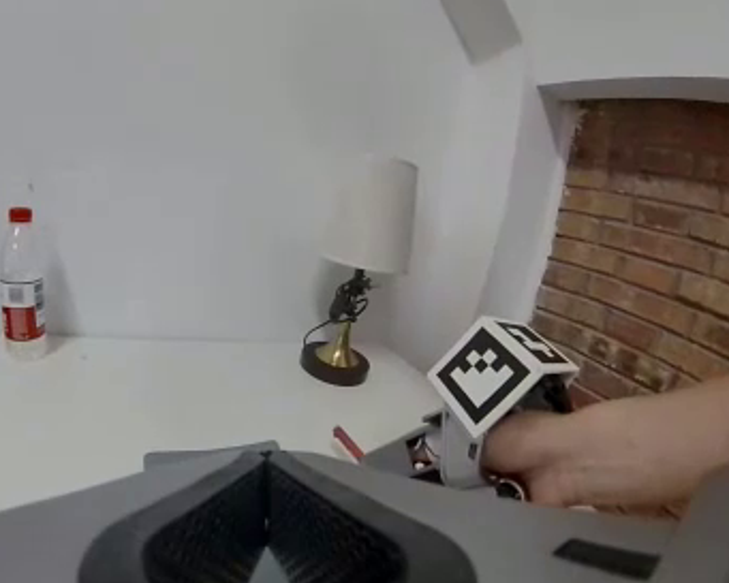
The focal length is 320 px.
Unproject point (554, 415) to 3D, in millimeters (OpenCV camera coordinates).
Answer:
(136, 84, 218)

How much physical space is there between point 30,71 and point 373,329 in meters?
0.854

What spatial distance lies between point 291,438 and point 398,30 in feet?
2.624

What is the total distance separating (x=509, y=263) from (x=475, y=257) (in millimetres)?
87

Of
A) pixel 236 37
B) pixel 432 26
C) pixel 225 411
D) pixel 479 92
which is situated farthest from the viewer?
pixel 479 92

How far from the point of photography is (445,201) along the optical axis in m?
0.793

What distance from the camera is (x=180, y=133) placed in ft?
1.421

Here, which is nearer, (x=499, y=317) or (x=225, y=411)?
(x=225, y=411)

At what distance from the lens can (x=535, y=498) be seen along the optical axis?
201mm

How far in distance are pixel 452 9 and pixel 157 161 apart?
756 mm

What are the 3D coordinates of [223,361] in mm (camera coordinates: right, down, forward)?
(-238, 126, 512)

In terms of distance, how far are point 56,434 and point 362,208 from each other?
510mm

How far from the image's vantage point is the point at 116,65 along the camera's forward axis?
1.111 feet

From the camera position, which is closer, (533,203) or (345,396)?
(345,396)

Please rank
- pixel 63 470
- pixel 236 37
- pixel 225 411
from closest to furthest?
1. pixel 63 470
2. pixel 225 411
3. pixel 236 37

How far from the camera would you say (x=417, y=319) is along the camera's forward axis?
859mm

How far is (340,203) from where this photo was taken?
51.2 cm

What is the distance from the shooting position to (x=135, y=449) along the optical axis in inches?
10.76

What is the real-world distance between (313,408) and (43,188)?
0.560m

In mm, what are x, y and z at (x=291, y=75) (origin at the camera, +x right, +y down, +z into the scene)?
(-111, -393, 509)

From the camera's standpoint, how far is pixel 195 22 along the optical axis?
387 mm

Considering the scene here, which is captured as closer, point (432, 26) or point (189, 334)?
point (189, 334)

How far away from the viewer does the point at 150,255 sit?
46.1 cm
